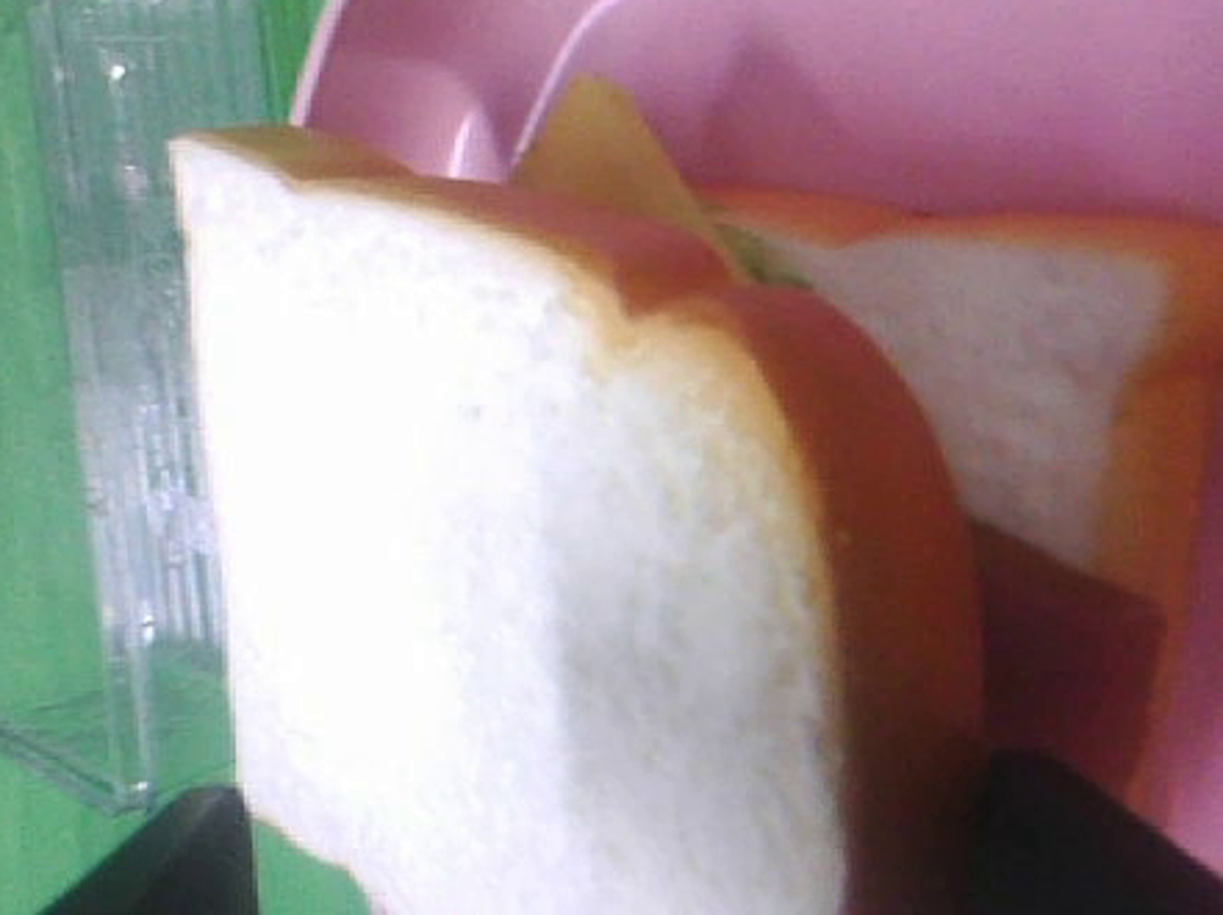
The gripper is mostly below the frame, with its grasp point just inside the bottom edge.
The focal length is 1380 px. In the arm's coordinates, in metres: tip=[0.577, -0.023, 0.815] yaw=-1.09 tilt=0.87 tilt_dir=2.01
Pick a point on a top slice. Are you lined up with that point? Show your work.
Top slice: at (539, 675)
Spot straight below the gripper: (671, 832)
Gap right in the picture: about -0.021 m
Gap up in the picture: about 0.008 m
Picture right, in the arm's axes = (cos(yaw), sin(yaw)) = (cos(-1.09), sin(-1.09)) = (0.462, -0.887)
Picture up, in the arm's axes = (-sin(yaw), cos(yaw)) = (0.887, 0.462)
Move = gap right * picture right + gap up * picture up = -0.021 * (0.462, -0.887) + 0.008 * (0.887, 0.462) = (-0.003, 0.022) m
New position = tip + move = (0.577, -0.023) + (-0.003, 0.022) = (0.574, -0.001) m
Length of the move = sqrt((-0.003)^2 + 0.022^2) = 0.022 m
Lined up (within 0.02 m)? 0.022 >= 0.02, so no
